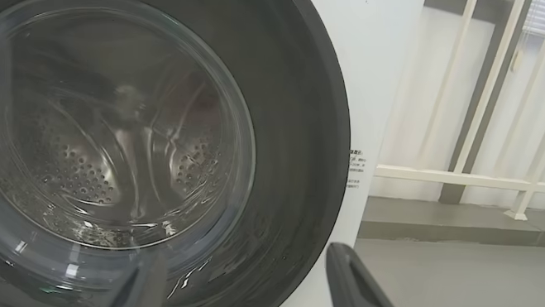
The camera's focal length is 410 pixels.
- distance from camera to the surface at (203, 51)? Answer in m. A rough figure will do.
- About 0.39 meters.
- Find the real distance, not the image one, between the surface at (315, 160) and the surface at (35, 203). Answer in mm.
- Roughly 316 millimeters.
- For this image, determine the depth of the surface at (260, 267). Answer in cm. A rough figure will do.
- Roughly 45 centimeters from the viewpoint.
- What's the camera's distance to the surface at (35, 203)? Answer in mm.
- Depth: 441 millimeters.
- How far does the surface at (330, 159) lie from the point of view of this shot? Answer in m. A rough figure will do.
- That's 0.42 meters.
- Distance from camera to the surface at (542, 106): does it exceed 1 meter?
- Yes.
